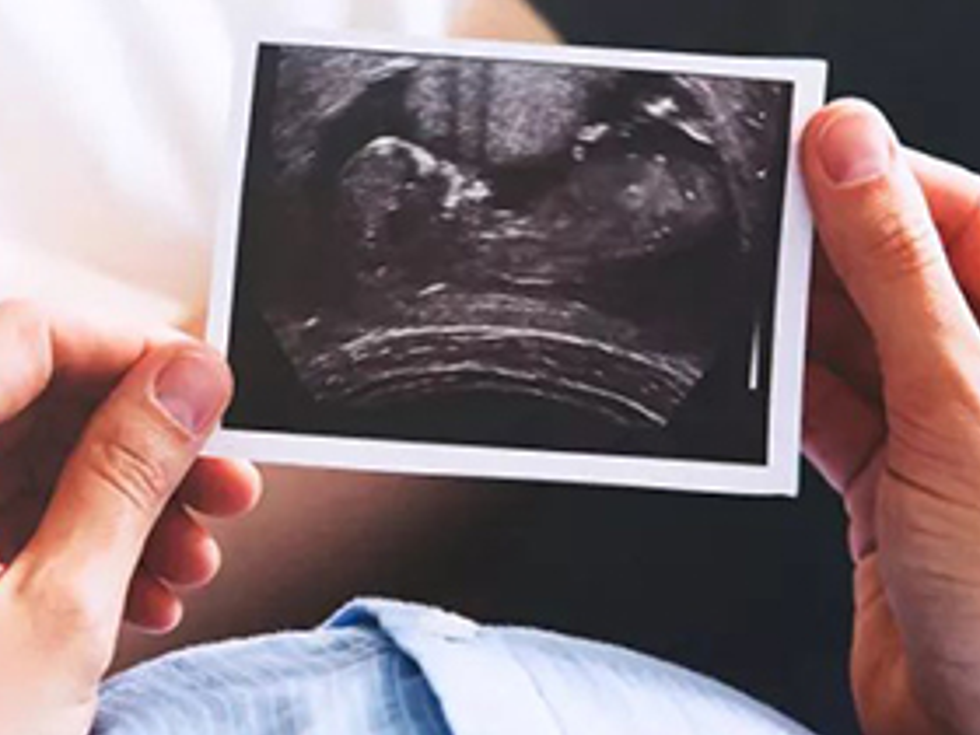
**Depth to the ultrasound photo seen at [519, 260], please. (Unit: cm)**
54.4 centimetres from the camera.

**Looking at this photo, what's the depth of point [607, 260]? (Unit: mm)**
About 543 millimetres.

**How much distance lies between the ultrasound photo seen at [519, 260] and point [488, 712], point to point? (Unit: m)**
~0.104 metres

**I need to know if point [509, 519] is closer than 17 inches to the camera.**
no

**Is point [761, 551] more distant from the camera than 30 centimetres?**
yes

